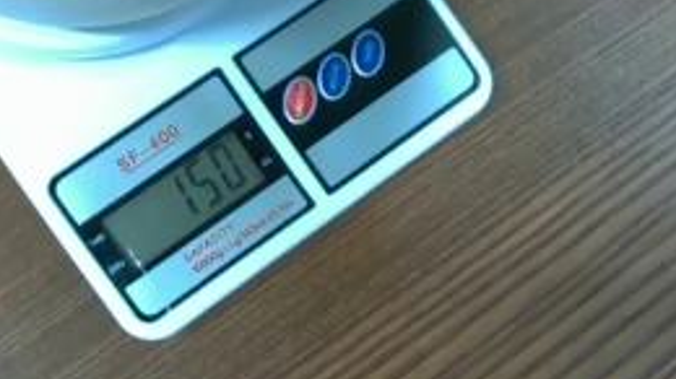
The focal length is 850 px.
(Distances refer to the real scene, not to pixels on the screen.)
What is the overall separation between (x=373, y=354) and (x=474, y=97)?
3.72 inches

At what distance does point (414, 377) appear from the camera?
0.288 meters

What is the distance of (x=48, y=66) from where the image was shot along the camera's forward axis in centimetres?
26.6

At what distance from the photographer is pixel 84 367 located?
272mm

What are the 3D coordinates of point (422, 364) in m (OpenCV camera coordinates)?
(0.028, 0.060, 0.289)

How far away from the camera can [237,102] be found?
27.5cm

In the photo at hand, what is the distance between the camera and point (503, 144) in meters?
0.309

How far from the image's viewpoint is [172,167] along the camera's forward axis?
0.269 metres

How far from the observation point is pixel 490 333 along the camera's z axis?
0.967 ft

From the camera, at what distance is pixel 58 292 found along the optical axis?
0.276 m

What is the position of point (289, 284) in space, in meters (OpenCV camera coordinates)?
(-0.017, 0.032, 0.288)

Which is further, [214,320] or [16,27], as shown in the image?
[214,320]

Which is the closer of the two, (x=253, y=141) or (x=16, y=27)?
(x=16, y=27)

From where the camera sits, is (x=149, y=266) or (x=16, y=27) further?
(x=149, y=266)

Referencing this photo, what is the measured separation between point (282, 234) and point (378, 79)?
6.2cm

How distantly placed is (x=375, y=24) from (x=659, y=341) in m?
0.150

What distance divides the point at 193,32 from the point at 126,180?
0.053 m

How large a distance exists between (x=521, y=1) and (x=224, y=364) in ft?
0.563

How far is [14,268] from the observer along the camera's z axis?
0.275 m

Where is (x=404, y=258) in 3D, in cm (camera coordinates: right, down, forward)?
(2.2, 2.4, 29.5)

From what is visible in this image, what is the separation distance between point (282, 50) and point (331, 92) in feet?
0.070
